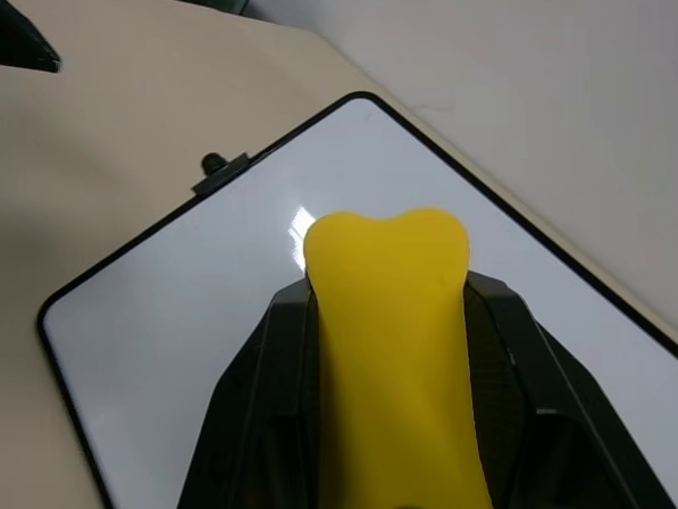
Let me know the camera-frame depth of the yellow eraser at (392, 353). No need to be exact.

8 centimeters

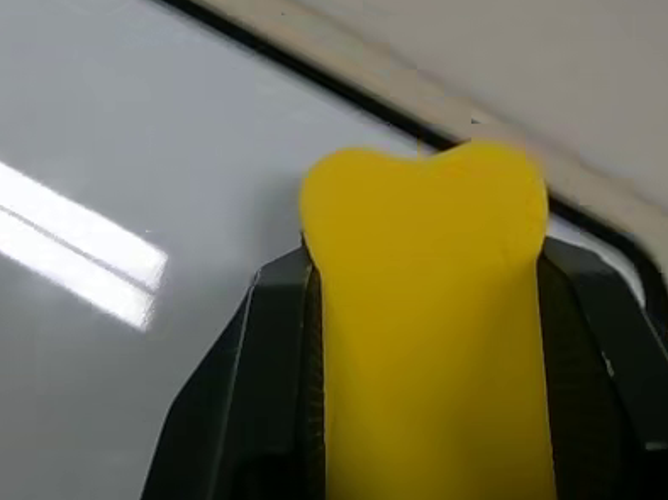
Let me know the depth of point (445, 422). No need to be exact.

8 centimeters

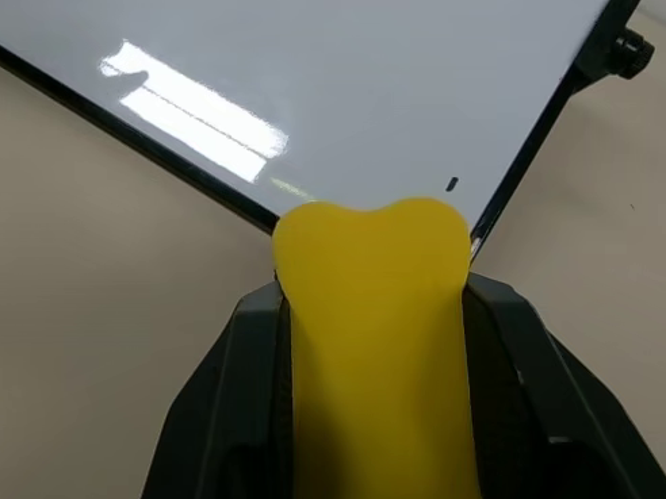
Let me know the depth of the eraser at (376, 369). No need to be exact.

8 centimeters

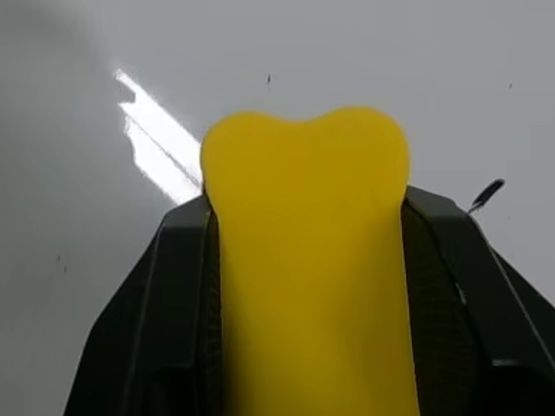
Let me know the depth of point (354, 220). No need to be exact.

9 centimeters

